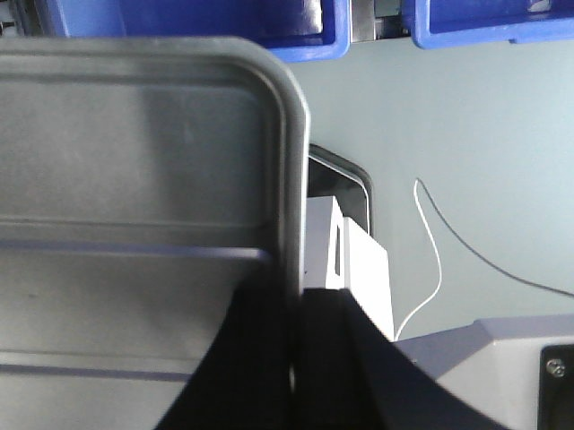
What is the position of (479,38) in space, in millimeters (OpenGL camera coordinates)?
(215, 181, -498)

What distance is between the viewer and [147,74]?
0.11 m

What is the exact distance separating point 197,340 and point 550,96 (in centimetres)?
105.4

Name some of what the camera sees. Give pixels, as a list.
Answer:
- white box [360, 264]
- thin white cable [439, 271]

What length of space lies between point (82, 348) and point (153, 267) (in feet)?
0.15

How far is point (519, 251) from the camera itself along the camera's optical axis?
3.516 feet

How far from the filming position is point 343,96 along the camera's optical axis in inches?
40.33

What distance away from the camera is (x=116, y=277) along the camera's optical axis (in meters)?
0.13

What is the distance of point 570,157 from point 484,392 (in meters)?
0.75

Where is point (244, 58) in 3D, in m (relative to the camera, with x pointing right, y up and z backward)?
(-0.010, 0.033, -0.102)

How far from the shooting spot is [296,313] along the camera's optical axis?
10.7 cm

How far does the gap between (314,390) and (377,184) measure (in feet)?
3.41

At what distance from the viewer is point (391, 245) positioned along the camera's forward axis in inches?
44.39

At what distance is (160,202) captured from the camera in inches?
4.53

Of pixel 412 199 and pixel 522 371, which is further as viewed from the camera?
pixel 412 199

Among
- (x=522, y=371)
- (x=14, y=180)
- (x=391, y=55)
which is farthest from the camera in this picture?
(x=391, y=55)

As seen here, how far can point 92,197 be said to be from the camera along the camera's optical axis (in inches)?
4.76

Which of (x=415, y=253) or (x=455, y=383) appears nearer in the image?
(x=455, y=383)
